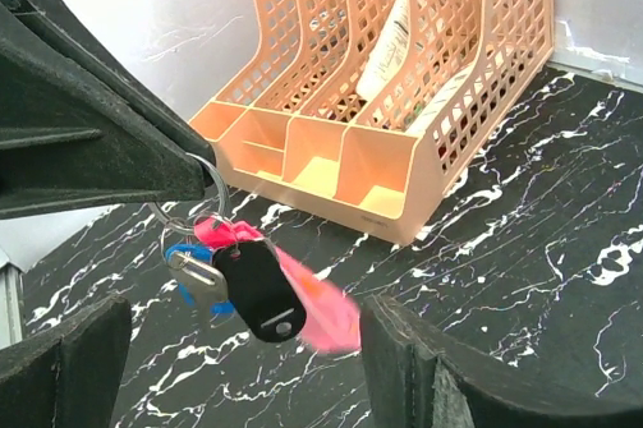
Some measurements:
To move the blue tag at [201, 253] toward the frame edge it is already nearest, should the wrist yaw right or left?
Right

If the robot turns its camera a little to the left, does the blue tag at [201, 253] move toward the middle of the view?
Yes

